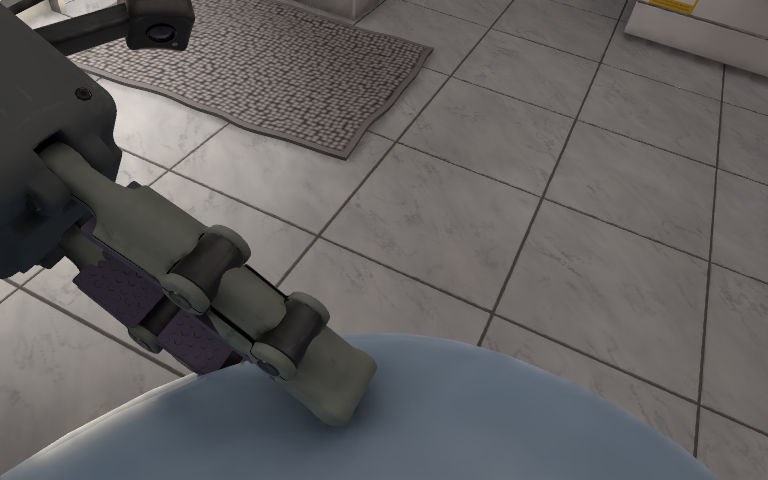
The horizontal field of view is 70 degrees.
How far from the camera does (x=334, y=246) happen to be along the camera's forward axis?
0.873 metres

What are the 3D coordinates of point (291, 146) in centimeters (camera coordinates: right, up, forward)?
(-17.4, 17.6, 103.4)

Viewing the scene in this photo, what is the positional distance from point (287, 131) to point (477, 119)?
15.86 inches

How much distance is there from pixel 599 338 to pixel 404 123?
1.867 feet

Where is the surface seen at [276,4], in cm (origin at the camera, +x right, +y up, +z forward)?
(-27.6, 60.5, 140.8)

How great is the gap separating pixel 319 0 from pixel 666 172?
3.066 ft

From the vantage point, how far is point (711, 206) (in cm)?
104.8

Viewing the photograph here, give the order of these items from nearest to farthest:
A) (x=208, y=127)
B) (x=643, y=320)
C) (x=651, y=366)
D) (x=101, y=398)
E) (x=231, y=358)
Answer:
1. (x=231, y=358)
2. (x=101, y=398)
3. (x=651, y=366)
4. (x=643, y=320)
5. (x=208, y=127)

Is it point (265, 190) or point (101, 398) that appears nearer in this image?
point (101, 398)

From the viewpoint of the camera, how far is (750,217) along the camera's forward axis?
1.038m

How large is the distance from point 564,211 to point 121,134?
0.820 m

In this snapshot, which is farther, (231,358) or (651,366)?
(651,366)

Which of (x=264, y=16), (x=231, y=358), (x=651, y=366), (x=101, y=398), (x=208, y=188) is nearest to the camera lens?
(x=231, y=358)

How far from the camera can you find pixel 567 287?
867 millimetres

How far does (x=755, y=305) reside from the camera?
0.884m

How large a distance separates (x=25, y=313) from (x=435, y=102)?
33.34 inches

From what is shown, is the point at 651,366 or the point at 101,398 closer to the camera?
the point at 101,398

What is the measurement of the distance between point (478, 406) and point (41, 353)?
0.693m

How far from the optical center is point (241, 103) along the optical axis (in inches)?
43.40

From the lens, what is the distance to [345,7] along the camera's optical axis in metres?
1.398

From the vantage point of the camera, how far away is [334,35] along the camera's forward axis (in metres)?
1.337

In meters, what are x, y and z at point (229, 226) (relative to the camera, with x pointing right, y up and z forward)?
(-0.247, 0.022, 0.878)

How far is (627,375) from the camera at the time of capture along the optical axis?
76.8 centimetres
